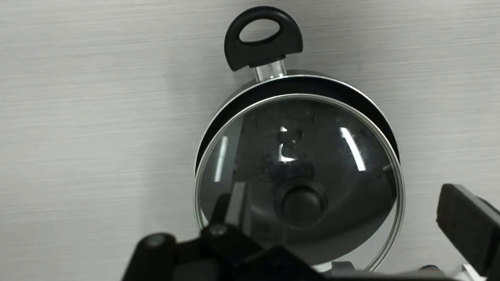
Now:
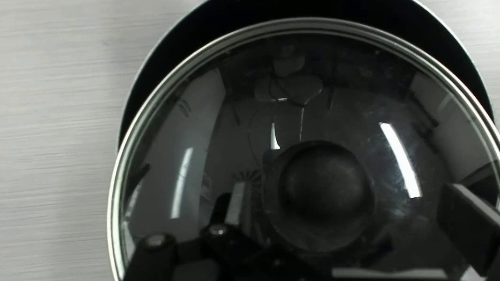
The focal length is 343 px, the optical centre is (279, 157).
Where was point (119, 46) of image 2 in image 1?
[174, 79]
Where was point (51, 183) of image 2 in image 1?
[137, 166]
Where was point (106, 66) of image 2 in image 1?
[167, 92]
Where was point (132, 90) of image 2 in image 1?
[202, 141]
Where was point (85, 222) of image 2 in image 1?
[161, 188]
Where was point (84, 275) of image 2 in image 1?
[162, 217]
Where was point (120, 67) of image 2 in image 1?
[176, 93]
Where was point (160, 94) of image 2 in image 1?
[217, 141]
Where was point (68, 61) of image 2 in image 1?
[141, 88]
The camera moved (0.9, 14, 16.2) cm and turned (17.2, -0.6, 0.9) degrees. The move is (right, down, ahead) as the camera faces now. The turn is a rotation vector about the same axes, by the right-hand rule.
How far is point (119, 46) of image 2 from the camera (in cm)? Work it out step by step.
In image 1: (174, 79)
Lens distortion: small
With the camera's turn undone = (174, 79) rotated by (-17.2, 0.6, -0.9) degrees = (180, 185)
Parallax in y = 185 - 46 = 139 px
Pixels from centre = 185 - 157 = 28 px
Depth = (focal length · move down - pixels from centre · move ahead) / parallax = (343 · 14 - 28 · 16.2) / 139 = (4802 - 453.6) / 139 = 4348.4 / 139 = 31.3 cm
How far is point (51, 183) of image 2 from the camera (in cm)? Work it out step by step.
In image 1: (137, 166)
Lens distortion: small
With the camera's turn undone = (137, 166) rotated by (-17.2, 0.6, -0.9) degrees = (134, 275)
Parallax in y = 275 - 183 = 92 px
Pixels from centre = 275 - 157 = 118 px
Depth = (focal length · move down - pixels from centre · move ahead) / parallax = (343 · 14 - 118 · 16.2) / 92 = (4802 - 1911.6) / 92 = 2890.4 / 92 = 31.4 cm
